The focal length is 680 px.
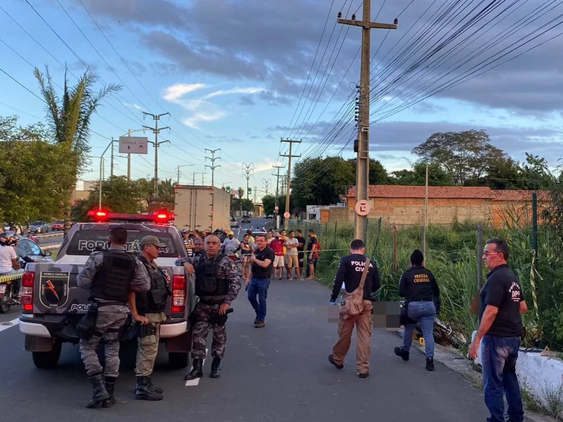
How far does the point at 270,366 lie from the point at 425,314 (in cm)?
212

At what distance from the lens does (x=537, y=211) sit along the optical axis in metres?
8.00

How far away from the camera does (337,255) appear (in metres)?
24.0

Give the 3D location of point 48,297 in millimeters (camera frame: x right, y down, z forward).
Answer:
(-2481, 930, 7465)

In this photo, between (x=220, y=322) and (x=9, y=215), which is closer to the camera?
(x=220, y=322)

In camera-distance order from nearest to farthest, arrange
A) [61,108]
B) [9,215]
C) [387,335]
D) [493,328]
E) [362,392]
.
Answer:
1. [493,328]
2. [362,392]
3. [387,335]
4. [9,215]
5. [61,108]

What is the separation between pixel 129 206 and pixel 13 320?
42.8 metres

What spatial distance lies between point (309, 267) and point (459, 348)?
13.8 m

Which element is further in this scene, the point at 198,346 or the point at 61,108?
the point at 61,108

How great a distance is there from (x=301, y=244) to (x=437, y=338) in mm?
14001

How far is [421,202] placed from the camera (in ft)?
192

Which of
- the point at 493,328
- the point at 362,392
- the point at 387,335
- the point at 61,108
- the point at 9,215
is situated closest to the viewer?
the point at 493,328

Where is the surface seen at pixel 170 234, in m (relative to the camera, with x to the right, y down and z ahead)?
(-1.49, 0.32, 9.31)

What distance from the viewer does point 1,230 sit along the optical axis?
19.2 m

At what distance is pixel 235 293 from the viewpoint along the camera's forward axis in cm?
785

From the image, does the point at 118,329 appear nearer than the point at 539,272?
Yes

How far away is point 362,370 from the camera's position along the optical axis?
817cm

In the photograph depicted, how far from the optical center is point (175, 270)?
24.9ft

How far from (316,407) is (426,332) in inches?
103

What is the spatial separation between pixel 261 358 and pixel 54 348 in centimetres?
265

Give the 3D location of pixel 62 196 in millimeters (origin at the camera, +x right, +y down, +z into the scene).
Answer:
(-6598, -446, 21138)

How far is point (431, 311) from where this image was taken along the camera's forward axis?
884 centimetres

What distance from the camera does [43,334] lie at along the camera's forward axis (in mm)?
7431
